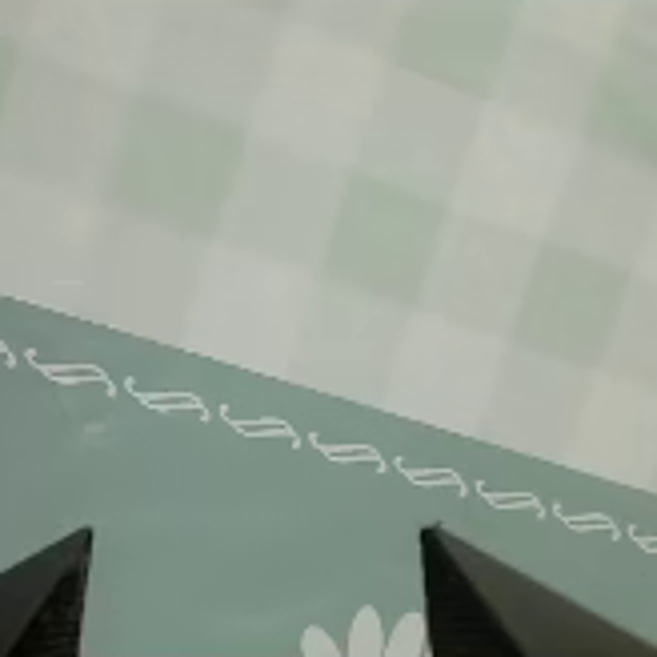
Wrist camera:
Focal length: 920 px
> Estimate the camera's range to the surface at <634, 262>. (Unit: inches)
14.6 in, roughly.
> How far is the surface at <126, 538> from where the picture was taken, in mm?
I'd estimate 325 mm.
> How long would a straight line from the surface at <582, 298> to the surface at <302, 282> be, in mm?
Around 112 mm.
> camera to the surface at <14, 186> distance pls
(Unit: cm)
It's about 30.3 cm away.
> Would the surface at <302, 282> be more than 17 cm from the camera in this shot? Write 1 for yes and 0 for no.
1
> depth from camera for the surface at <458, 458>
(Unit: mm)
Roughly 359 mm from the viewpoint.
